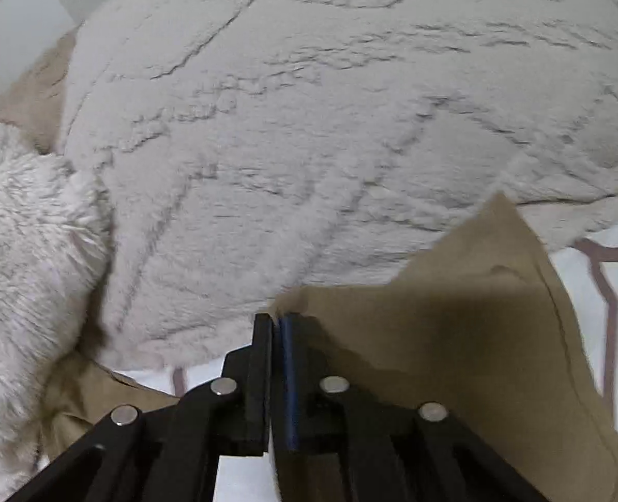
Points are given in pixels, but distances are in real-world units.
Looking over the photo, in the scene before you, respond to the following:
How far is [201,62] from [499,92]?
22.3 cm

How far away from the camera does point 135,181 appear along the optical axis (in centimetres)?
19.4

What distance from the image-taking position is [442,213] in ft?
0.59

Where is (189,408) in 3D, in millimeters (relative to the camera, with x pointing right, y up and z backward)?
(-29, -40, -69)

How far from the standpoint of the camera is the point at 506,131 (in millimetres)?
173

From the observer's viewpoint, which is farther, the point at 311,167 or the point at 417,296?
the point at 311,167

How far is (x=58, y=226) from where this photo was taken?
16.5 centimetres

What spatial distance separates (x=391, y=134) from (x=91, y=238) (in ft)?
0.69

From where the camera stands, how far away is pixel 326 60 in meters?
0.19

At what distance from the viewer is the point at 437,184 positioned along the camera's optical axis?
18.1cm

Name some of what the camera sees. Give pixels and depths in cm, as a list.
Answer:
- garment (472, 301): 14.0 cm
- grey textured blanket (327, 94): 18.8 cm

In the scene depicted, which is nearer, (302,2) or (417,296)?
(417,296)

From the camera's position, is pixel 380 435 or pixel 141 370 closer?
pixel 380 435

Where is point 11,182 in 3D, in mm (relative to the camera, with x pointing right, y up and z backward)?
(-224, 50, -155)

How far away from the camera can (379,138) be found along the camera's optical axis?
184 millimetres

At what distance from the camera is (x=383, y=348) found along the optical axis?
0.13 meters

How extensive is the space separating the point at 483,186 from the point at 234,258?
0.17m

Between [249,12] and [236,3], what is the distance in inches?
0.93
